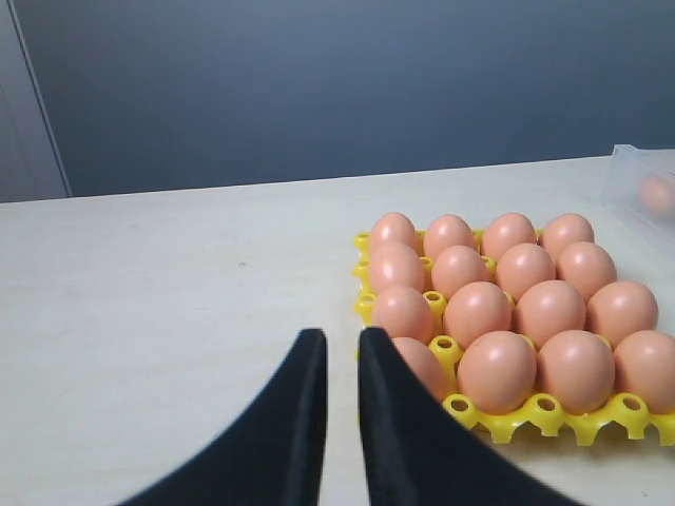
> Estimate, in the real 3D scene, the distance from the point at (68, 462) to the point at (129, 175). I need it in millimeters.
770 millimeters
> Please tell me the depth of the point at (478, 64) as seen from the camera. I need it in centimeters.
95.2 centimeters
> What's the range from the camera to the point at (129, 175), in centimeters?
100.2 centimeters
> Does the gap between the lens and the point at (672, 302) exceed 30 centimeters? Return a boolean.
True
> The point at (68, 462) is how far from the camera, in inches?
12.2 inches
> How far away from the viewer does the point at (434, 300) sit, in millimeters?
369 millimeters
